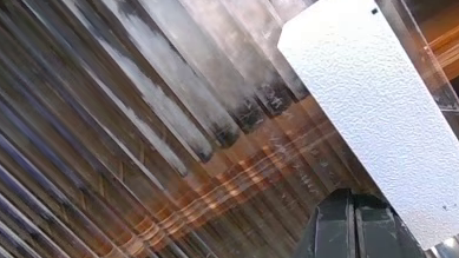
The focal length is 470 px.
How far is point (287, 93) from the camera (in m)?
0.12
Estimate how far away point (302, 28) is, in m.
0.09
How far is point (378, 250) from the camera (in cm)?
8.5
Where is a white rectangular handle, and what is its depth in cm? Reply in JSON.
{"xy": [385, 108], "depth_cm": 9.3}
